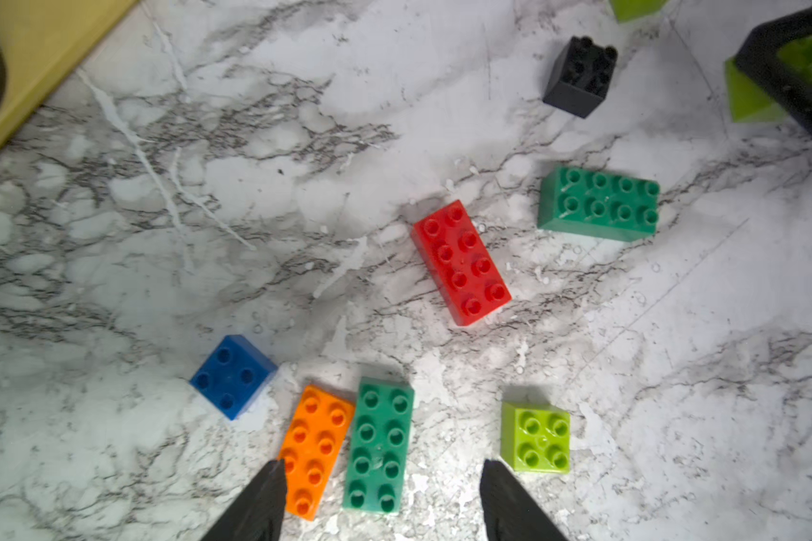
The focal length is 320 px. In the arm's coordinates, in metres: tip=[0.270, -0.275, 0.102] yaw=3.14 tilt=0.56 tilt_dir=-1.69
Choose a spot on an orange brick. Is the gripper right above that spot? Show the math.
Orange brick: pixel (318, 430)
Spot straight below the gripper: (367, 408)
Gap right in the picture ≈ -0.027 m
Gap up in the picture ≈ -0.014 m
Picture right, in the arm's axes = (cos(yaw), sin(yaw)) = (cos(3.14), sin(3.14)) = (-1.000, 0.002)
Picture up, in the arm's axes = (-sin(yaw), cos(yaw)) = (-0.002, -1.000)
Move = gap right × picture right + gap up × picture up = -0.027 × (-1.000, 0.002) + (-0.014) × (-0.002, -1.000) = (0.027, 0.014) m
New position = tip + move = (0.270, -0.275) + (0.027, 0.014) = (0.297, -0.261) m
Length of the move = √(0.027² + 0.014²) = 0.030 m
Lined up (within 0.02 m)? 0.030 ≥ 0.02, so no
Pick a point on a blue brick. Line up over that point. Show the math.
Blue brick: pixel (238, 370)
Spot straight below the gripper: (367, 408)
Gap right in the picture ≈ -0.068 m
Gap up in the picture ≈ 0.019 m
Picture right, in the arm's axes = (cos(yaw), sin(yaw)) = (cos(3.14), sin(3.14)) = (-1.000, 0.002)
Picture up, in the arm's axes = (-sin(yaw), cos(yaw)) = (-0.002, -1.000)
Move = gap right × picture right + gap up × picture up = -0.068 × (-1.000, 0.002) + 0.019 × (-0.002, -1.000) = (0.068, -0.019) m
New position = tip + move = (0.270, -0.275) + (0.068, -0.019) = (0.338, -0.294) m
Length of the move = √(0.068² + (-0.019)²) = 0.071 m
Lined up before the move (within 0.02 m)? 0.071 ≥ 0.02, so no
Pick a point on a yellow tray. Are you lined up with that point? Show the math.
Yellow tray: pixel (46, 32)
Spot straight below the gripper: (367, 408)
Gap right in the picture ≈ -0.191 m
Gap up in the picture ≈ 0.205 m
Picture right, in the arm's axes = (cos(yaw), sin(yaw)) = (cos(3.14), sin(3.14)) = (-1.000, 0.002)
Picture up, in the arm's axes = (-sin(yaw), cos(yaw)) = (-0.002, -1.000)
Move = gap right × picture right + gap up × picture up = -0.191 × (-1.000, 0.002) + 0.205 × (-0.002, -1.000) = (0.191, -0.205) m
New position = tip + move = (0.270, -0.275) + (0.191, -0.205) = (0.461, -0.480) m
Length of the move = √(0.191² + (-0.205)²) = 0.280 m
Lined up (within 0.02 m)? 0.280 ≥ 0.02, so no
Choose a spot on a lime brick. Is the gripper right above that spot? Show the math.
Lime brick: pixel (536, 426)
Spot straight below the gripper: (367, 408)
Gap right in the picture ≈ 0.092 m
Gap up in the picture ≈ -0.011 m
Picture right, in the arm's axes = (cos(yaw), sin(yaw)) = (cos(3.14), sin(3.14)) = (-1.000, 0.002)
Picture up, in the arm's axes = (-sin(yaw), cos(yaw)) = (-0.002, -1.000)
Move = gap right × picture right + gap up × picture up = 0.092 × (-1.000, 0.002) + (-0.011) × (-0.002, -1.000) = (-0.092, 0.011) m
New position = tip + move = (0.270, -0.275) + (-0.092, 0.011) = (0.178, -0.264) m
Length of the move = √((-0.092)² + 0.011²) = 0.093 m
Lined up (within 0.02 m)? 0.093 ≥ 0.02, so no
